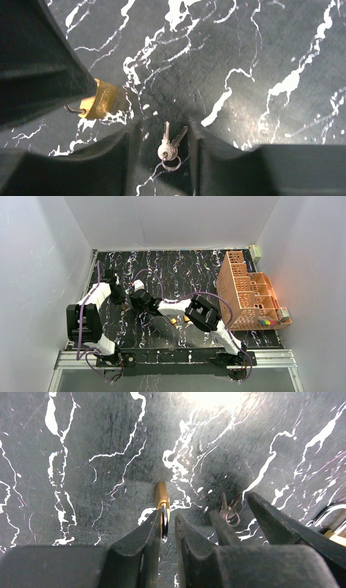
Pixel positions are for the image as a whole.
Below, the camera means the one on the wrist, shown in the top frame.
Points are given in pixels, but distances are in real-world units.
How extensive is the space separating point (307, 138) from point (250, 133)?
0.143 feet

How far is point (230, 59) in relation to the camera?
0.533 feet

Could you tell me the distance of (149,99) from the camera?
176mm

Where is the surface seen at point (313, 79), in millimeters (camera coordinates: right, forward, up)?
(116, 145, 17)

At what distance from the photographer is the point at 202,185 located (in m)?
0.085

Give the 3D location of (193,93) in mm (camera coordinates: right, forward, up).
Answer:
(18, 167, 6)

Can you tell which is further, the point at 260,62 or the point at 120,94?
the point at 120,94

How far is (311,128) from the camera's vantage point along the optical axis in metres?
0.142

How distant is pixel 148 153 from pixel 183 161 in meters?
0.035

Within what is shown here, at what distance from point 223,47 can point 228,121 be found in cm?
6.9

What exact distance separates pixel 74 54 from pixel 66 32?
0.410ft

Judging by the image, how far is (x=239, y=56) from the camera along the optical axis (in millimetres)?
161

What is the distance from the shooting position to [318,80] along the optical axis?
14.5 centimetres

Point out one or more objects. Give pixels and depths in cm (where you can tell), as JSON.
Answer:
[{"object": "padlock", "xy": [97, 100], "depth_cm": 16.2}, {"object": "ring", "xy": [173, 169]}]

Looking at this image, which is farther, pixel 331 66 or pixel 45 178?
pixel 331 66

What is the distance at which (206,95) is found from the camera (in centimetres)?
16.4

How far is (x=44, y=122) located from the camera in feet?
0.660

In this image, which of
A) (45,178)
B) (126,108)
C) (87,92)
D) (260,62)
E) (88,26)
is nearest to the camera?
(45,178)
